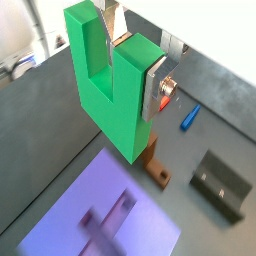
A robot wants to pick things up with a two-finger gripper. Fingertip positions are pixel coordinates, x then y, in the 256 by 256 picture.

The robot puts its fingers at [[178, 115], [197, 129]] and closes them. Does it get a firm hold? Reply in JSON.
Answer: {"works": true}

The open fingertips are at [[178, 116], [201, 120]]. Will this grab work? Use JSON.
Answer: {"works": true}

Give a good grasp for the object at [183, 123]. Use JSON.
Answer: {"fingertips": [[184, 113], [196, 122]]}

